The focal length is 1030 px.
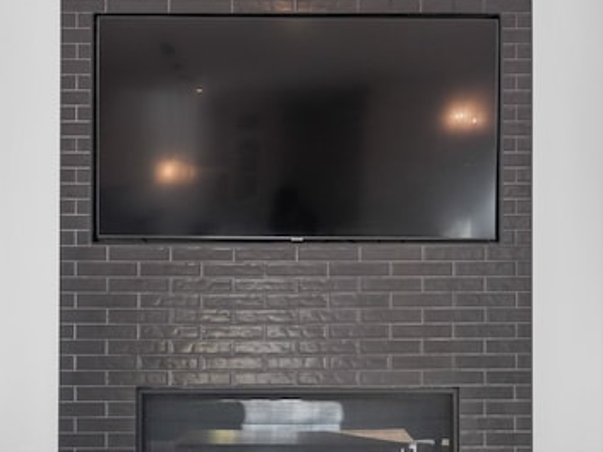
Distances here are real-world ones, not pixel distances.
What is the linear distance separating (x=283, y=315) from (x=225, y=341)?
0.26 meters

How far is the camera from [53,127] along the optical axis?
4483 mm

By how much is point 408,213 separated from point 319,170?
400 mm

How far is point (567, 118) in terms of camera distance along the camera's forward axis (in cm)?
451

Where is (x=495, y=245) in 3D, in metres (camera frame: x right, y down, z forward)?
(0.78, 0.08, 4.16)

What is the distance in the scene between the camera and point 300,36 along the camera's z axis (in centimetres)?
418

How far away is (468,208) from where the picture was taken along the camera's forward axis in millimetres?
4175

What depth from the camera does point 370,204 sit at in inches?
164

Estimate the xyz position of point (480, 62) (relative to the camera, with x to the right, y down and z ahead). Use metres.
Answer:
(0.73, -0.66, 4.21)

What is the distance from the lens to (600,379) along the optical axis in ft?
14.7

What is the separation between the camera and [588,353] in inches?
176

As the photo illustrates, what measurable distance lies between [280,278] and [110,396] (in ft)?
2.73

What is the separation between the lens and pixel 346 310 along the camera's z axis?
4126mm

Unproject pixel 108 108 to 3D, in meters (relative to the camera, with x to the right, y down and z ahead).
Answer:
(-0.78, -0.47, 4.17)

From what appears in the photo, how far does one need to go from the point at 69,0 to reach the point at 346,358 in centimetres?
182

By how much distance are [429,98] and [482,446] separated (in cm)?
142

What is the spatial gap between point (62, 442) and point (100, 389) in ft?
0.86

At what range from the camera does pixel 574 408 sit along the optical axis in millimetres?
4463
